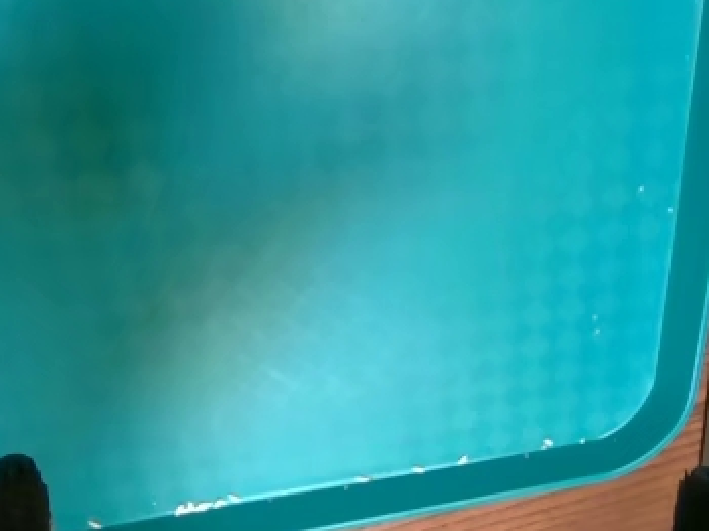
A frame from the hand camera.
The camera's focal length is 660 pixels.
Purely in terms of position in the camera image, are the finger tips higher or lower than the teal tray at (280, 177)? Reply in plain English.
In the camera image, the finger tips appear lower than the teal tray at (280, 177).
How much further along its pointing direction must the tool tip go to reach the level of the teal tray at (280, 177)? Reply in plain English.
The approach depth from the fingertips to the teal tray at (280, 177) is about 178 millimeters.
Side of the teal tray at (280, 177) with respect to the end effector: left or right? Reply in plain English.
In the photo, the teal tray at (280, 177) is found to the left of the gripper.
